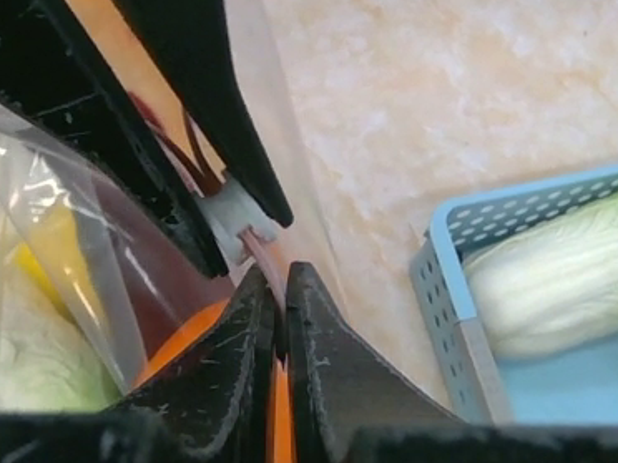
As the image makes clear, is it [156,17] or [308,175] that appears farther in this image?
[308,175]

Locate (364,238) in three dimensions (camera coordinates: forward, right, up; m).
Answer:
(0.466, 0.036, -0.004)

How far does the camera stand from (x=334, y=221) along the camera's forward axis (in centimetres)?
46.7

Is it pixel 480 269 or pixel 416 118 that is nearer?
pixel 480 269

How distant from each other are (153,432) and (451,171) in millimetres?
475

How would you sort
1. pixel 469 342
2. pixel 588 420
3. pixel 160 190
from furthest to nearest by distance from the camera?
pixel 588 420
pixel 469 342
pixel 160 190

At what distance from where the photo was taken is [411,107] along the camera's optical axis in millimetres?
510

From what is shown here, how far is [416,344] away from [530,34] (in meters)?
0.271

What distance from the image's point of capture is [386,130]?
49.8 cm

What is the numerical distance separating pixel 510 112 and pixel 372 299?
0.602 ft

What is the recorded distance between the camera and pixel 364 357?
9.6 centimetres

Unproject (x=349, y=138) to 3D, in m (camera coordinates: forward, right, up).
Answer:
(0.491, 0.028, 0.064)

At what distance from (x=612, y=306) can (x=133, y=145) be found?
1.166 feet

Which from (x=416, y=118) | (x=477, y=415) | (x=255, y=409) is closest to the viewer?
(x=255, y=409)

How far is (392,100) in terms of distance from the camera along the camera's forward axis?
509mm

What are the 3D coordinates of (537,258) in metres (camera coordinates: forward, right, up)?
(0.397, 0.125, -0.014)

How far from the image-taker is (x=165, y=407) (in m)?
0.077

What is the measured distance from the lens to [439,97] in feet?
1.697

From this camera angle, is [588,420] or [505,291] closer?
[505,291]

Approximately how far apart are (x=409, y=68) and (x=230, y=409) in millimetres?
473

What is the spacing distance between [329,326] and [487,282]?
1.016 ft

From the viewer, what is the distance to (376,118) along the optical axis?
0.501 meters

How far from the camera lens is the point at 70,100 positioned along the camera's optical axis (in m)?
0.089
